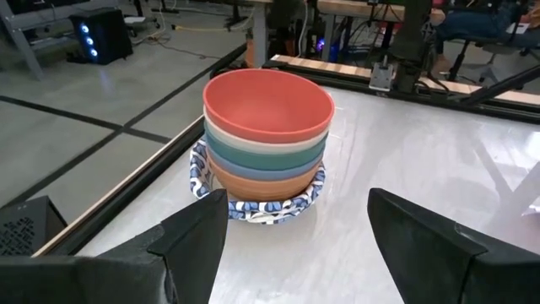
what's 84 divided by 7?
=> 84 divided by 7 is 12.
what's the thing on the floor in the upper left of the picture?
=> it's a black box-shaped device with glowing blue-white lights, maybe a computer tower.
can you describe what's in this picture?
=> a robot gripper's view of a pale tabletop with some colorful tableware stacked on it, in a room with desks and equipment in the background.
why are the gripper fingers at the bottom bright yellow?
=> they're black, not yellow.
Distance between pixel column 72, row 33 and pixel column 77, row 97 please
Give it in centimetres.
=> 111 centimetres.
